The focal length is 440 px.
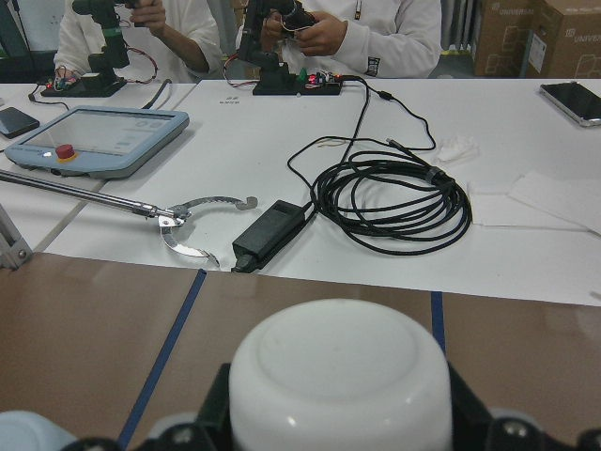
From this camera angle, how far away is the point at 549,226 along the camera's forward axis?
0.577 m

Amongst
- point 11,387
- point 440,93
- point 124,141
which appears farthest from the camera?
point 440,93

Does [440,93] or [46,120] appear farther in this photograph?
[46,120]

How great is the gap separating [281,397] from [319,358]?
17 mm

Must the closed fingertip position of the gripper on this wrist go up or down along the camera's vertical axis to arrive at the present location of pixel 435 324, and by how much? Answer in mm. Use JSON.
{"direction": "down", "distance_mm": 31}

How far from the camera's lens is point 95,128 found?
86.1 cm

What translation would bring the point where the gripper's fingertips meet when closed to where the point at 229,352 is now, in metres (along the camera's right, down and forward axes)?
(-0.076, 0.055, 0.226)

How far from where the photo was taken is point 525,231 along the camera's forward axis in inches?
22.71

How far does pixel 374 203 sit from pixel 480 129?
29.0 cm

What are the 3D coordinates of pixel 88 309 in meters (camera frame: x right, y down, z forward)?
(-0.215, 0.085, 0.440)

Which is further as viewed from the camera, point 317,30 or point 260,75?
point 317,30

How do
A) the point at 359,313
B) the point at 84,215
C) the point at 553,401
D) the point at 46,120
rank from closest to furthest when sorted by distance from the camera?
the point at 359,313
the point at 553,401
the point at 84,215
the point at 46,120

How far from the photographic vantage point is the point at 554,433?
31.0 cm

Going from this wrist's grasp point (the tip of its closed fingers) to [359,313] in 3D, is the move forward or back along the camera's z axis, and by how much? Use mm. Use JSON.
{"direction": "back", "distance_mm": 22}

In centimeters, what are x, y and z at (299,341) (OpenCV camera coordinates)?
(-0.1, 3.4, 12.8)

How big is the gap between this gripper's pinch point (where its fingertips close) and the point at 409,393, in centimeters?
5.5

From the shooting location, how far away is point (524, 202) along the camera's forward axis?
0.620 metres

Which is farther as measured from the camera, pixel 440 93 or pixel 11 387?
pixel 440 93

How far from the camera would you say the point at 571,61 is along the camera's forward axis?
2123 millimetres

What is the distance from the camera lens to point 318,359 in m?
0.121

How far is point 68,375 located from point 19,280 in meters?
0.158

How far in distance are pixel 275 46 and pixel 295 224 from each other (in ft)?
2.321

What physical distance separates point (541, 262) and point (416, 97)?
0.493m

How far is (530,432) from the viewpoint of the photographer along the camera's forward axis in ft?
0.345

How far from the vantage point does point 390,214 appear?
0.619m

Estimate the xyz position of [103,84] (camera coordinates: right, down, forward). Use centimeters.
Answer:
(-48.2, -34.3, 105.9)

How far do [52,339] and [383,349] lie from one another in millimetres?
399
